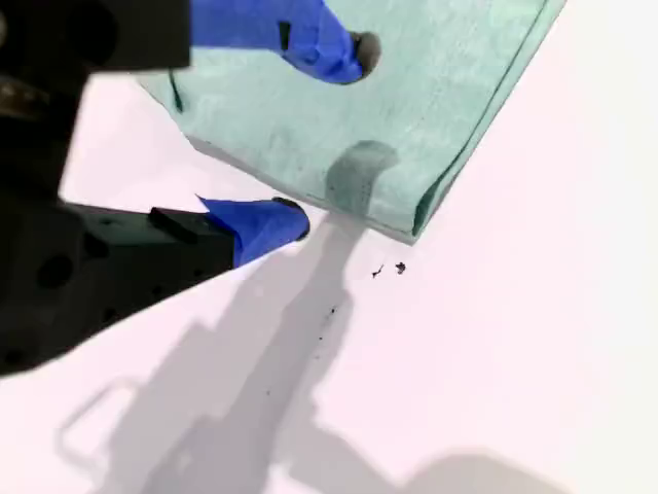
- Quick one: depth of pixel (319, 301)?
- 18.7 centimeters
